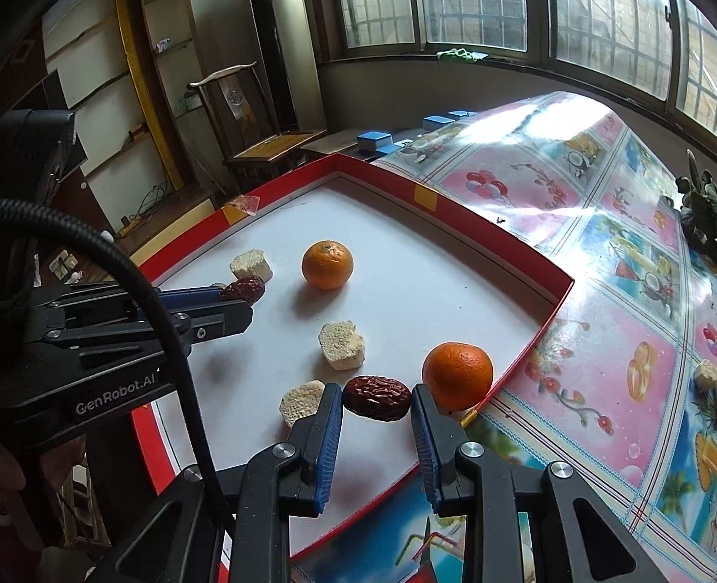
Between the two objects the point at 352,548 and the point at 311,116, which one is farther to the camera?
the point at 311,116

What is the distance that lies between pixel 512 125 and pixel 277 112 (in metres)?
1.674

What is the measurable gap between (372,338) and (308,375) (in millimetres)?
43

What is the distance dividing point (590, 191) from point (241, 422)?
0.419 meters

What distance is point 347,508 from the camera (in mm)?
113

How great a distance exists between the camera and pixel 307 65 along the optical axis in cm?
141.5

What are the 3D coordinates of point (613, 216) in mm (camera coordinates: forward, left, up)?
(245, -293, 97)

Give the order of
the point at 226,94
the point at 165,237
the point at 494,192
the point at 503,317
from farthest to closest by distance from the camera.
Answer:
the point at 165,237 > the point at 226,94 > the point at 494,192 > the point at 503,317

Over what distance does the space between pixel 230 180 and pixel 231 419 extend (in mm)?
1693

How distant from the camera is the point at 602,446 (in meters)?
0.107

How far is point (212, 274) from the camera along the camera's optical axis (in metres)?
0.234

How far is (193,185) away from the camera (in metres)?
1.657

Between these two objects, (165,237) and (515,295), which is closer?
(515,295)

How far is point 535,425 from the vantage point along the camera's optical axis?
0.128m

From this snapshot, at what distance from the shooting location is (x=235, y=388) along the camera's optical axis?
161 mm

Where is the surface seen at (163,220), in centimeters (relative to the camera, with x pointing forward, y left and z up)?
(141.8, 111.5, 43.0)

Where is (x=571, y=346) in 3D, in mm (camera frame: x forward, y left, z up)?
(155, -138, -33)

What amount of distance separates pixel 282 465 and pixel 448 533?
9.5cm

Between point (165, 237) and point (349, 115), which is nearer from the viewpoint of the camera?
point (165, 237)

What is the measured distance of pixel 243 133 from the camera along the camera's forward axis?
1.404m

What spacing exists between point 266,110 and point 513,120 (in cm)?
161.4

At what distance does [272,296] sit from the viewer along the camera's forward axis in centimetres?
20.5

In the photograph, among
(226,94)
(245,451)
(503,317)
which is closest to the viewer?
(245,451)
